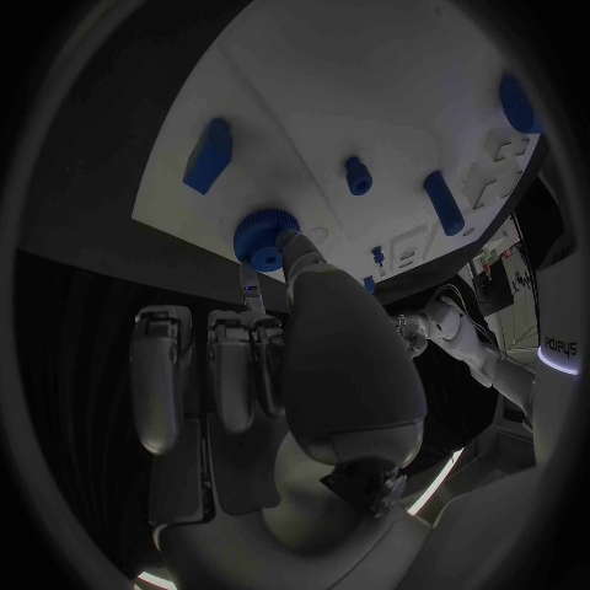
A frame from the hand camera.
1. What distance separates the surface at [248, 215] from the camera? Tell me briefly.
I'd estimate 123 millimetres.
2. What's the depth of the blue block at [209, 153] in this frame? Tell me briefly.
Roughly 51 millimetres.
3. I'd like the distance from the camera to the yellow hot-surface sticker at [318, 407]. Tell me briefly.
I can't tell, because I don't see any yellow hot-surface sticker.
